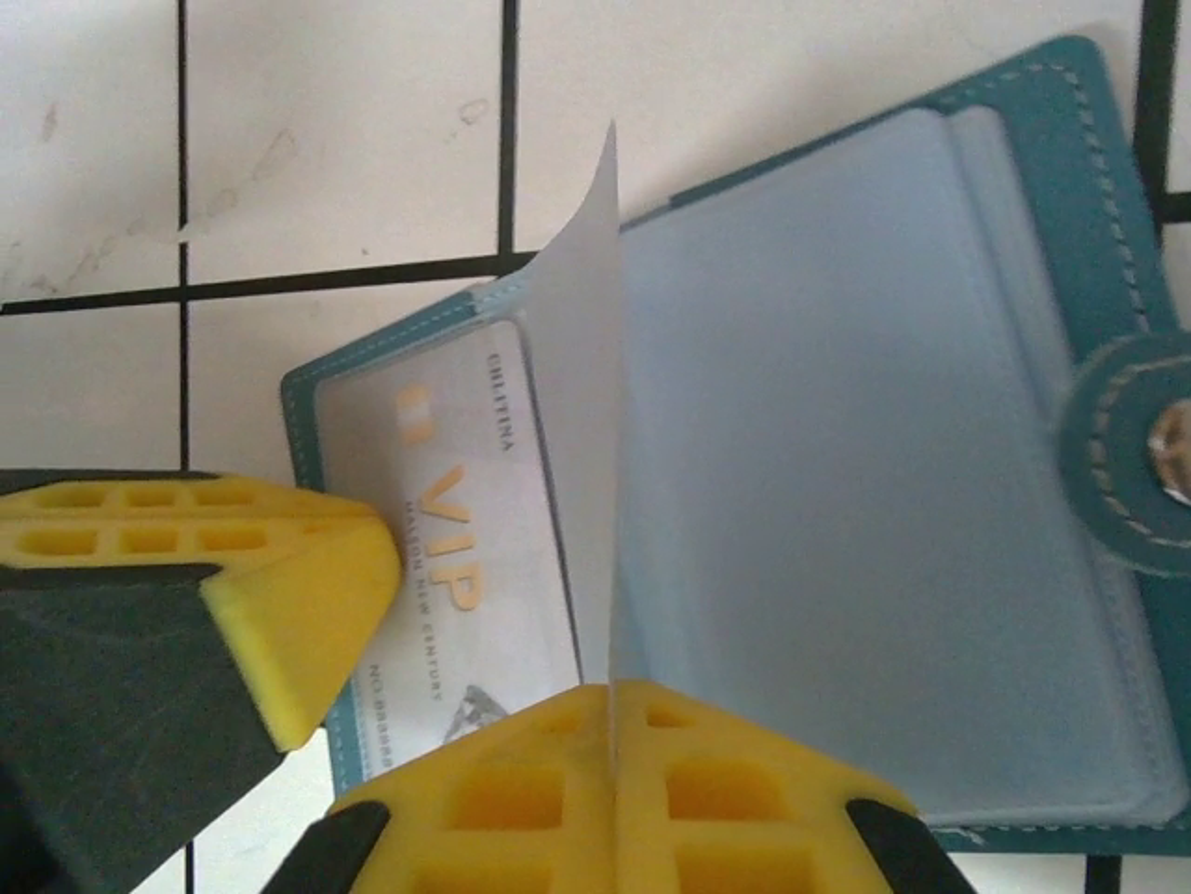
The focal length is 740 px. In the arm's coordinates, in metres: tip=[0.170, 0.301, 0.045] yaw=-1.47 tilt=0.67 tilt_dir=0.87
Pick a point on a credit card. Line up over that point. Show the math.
Credit card: at (428, 433)
Spot straight below the gripper: (710, 658)
Offset right in the picture ≈ -0.059 m
Offset up in the picture ≈ 0.040 m
Picture right, in the arm's axes = (cos(yaw), sin(yaw)) = (cos(-1.47), sin(-1.47)) = (0.101, -0.995)
Picture up, in the arm's axes = (-sin(yaw), cos(yaw)) = (0.995, 0.101)
Move = offset right × picture right + offset up × picture up = -0.059 × (0.101, -0.995) + 0.040 × (0.995, 0.101) = (0.034, 0.063) m
New position = tip + move = (0.170, 0.301) + (0.034, 0.063) = (0.204, 0.364) m
Length of the move = √(0.034² + 0.063²) = 0.072 m
Already lined up (within 0.02 m)? 0.072 ≥ 0.02, so no
